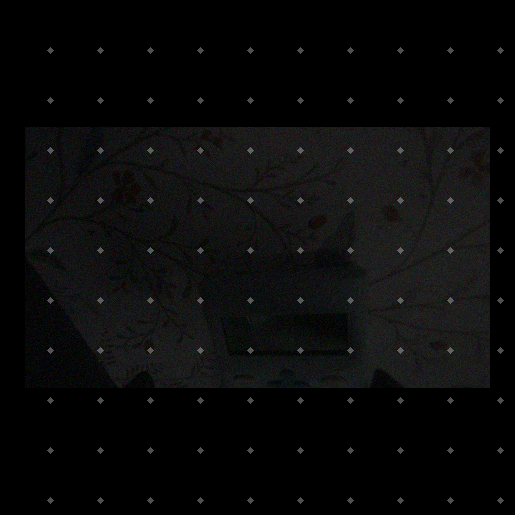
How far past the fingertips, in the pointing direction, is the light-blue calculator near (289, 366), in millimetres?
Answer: 15 mm
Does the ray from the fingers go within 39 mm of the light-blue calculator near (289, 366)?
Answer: yes
